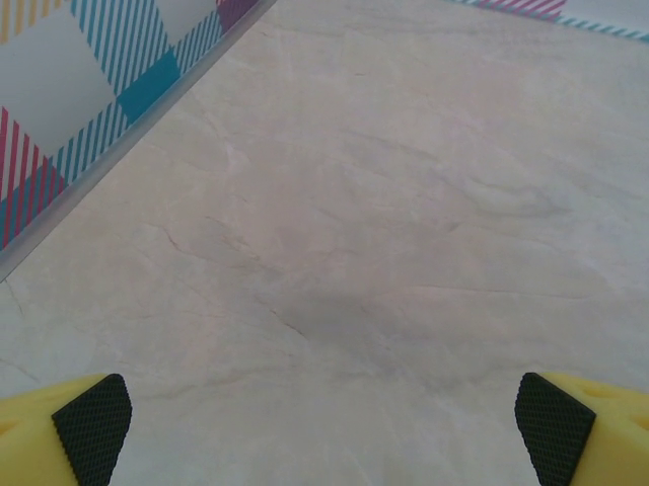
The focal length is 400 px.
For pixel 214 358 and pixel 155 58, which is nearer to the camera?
pixel 214 358

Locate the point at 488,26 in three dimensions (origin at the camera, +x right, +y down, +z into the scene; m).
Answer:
(0.171, -0.220, 0.398)

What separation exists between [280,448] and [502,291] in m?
0.161

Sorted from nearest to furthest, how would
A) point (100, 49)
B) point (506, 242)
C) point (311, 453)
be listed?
point (311, 453)
point (506, 242)
point (100, 49)

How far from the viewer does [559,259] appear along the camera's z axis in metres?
0.258

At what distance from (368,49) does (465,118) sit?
12.5 cm

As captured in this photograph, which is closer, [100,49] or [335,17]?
[100,49]

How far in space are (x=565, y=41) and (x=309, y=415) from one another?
41.5 cm

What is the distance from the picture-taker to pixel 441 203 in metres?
0.285

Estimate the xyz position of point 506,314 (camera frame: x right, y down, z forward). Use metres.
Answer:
(0.114, 0.043, 0.240)

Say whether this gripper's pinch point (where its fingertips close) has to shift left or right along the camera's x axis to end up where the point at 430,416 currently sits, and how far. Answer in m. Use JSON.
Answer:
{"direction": "right", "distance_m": 0.059}

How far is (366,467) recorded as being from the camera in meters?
0.200

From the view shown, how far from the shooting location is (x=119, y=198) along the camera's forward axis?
29.5cm

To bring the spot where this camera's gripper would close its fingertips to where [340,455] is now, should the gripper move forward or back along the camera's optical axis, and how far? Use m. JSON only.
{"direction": "forward", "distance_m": 0.110}

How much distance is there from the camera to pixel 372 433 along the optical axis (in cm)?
20.8

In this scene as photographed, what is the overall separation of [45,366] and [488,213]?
0.299 metres

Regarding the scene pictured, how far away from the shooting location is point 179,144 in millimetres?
323

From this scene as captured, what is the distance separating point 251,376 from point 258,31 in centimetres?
34.2

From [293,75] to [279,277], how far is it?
207mm

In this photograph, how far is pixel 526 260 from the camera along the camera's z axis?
259 mm

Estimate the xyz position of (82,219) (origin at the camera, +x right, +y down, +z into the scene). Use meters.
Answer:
(-0.171, -0.018, 0.287)

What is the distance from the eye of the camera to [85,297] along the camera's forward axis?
0.254 m

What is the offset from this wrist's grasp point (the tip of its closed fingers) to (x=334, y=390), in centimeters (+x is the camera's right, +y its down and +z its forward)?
(0.8, 4.6, 12.7)

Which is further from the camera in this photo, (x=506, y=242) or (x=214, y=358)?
(x=506, y=242)

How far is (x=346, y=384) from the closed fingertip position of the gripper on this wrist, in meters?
0.137

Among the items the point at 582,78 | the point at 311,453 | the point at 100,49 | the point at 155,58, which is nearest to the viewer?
the point at 311,453

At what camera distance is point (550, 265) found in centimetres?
25.6
